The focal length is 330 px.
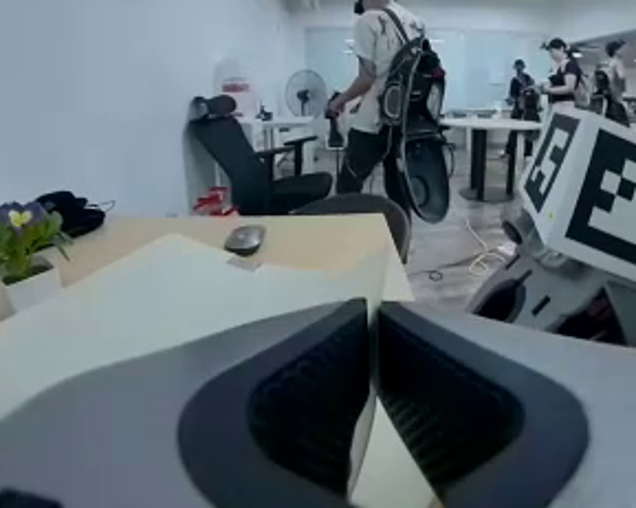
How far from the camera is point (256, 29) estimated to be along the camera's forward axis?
2.902 meters

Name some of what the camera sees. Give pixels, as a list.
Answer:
- potted plant (18,245)

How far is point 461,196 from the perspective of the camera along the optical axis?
9.859 ft

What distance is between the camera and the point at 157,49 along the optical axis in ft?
4.495

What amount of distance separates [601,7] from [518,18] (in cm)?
134.8

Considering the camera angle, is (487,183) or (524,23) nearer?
(487,183)

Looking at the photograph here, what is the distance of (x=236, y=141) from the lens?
6.776ft

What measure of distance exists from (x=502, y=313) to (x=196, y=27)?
2270 mm

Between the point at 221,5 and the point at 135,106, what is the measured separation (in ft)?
4.476

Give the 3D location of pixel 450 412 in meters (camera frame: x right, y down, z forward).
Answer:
(0.032, 0.042, 0.083)

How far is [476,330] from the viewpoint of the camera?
8.6 centimetres

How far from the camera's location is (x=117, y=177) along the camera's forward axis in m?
1.274

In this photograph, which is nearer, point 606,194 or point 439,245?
point 606,194

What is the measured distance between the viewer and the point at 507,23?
11.846 feet

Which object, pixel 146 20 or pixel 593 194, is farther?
pixel 146 20

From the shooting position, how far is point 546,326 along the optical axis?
145mm

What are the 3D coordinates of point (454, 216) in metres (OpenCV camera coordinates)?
(1.106, -0.265, 2.577)

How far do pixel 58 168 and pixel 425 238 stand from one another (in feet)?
6.868
